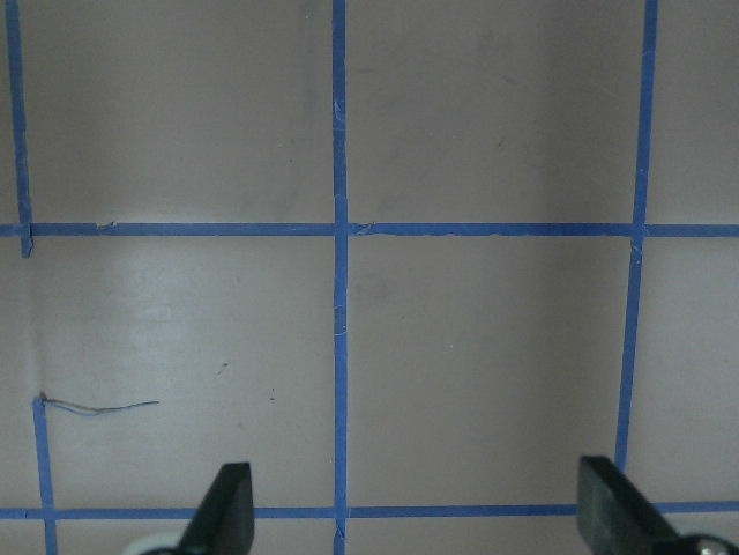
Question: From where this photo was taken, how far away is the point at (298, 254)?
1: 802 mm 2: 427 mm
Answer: 2

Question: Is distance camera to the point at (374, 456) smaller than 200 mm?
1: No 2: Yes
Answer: 1

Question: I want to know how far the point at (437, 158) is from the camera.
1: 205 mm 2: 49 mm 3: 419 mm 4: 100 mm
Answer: 3

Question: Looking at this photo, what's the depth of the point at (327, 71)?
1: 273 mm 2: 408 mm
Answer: 2

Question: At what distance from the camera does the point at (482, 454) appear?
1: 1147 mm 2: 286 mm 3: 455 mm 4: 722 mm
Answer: 3

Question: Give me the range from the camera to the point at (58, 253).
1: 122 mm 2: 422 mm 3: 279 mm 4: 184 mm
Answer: 2

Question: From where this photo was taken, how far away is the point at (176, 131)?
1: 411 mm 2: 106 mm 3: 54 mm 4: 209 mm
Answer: 1

